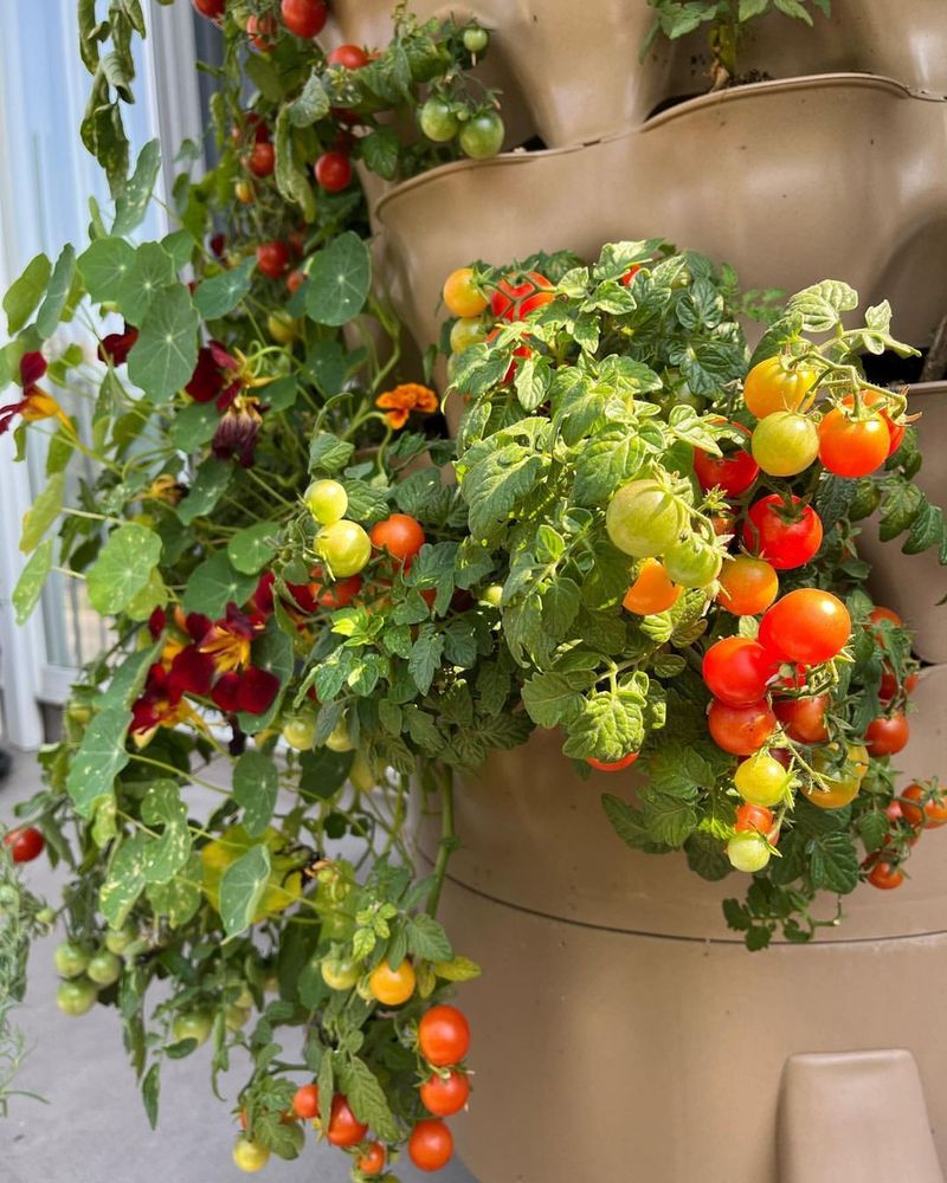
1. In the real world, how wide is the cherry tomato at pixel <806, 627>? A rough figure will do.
3cm
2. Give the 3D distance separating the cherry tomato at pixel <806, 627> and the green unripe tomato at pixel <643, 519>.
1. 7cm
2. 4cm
1
